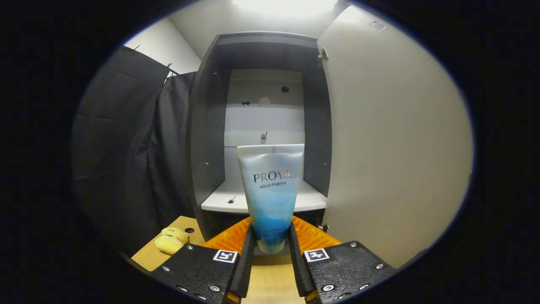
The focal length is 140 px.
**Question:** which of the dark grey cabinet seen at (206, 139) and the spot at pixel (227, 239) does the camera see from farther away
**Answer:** The dark grey cabinet seen at (206, 139).

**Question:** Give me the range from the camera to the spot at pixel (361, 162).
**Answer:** 226 mm.

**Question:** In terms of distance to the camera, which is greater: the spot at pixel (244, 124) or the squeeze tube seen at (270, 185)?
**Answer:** The spot at pixel (244, 124).

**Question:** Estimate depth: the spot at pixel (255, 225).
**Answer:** 106 mm.

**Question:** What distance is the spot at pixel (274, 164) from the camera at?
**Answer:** 88 mm.

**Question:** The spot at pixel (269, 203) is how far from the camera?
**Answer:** 95 mm.

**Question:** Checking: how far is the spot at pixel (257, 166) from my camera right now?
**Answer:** 87 mm.

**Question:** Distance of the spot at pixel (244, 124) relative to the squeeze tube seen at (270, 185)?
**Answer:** 506 mm.

